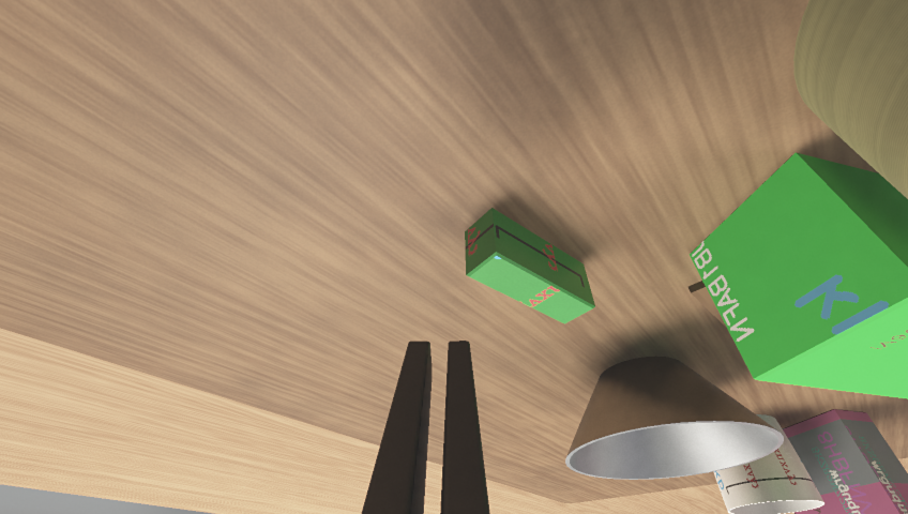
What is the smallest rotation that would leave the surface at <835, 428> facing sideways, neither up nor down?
0°
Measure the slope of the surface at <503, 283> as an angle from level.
0°
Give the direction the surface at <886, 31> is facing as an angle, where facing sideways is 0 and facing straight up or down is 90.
1°
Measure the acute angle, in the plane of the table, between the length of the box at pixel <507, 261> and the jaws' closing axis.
39°
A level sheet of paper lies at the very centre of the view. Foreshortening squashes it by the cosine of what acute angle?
49°
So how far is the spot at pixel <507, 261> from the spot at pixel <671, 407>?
12.5 cm
